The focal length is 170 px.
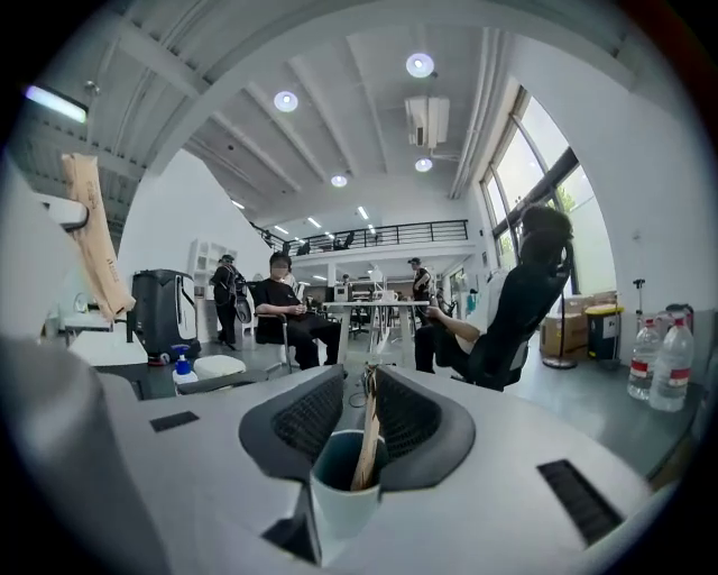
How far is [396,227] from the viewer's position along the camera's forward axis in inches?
226.06

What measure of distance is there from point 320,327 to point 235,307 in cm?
195.4

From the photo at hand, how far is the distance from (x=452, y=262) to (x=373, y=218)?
3.454m

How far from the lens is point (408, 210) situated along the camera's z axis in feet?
18.366

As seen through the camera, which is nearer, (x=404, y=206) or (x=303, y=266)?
(x=404, y=206)

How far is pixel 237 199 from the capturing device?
5927mm

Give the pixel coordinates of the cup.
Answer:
(337, 483)

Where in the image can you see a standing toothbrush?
(366, 437)

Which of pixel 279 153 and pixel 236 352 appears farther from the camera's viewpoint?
pixel 279 153

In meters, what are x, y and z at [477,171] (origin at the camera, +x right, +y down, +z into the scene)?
(3.348, -3.232, 3.713)

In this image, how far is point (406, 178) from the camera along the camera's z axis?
218.03 inches

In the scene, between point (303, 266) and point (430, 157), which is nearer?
point (430, 157)

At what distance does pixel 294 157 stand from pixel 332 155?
55.10 inches

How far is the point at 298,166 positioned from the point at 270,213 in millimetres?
2637

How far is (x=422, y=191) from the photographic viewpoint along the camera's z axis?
5428 millimetres

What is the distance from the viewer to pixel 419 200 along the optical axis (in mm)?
5483

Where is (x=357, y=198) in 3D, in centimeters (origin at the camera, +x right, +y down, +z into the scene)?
(-9.1, -328.7, 602.4)

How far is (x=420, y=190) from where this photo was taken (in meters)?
5.447

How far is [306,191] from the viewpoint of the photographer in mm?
6539
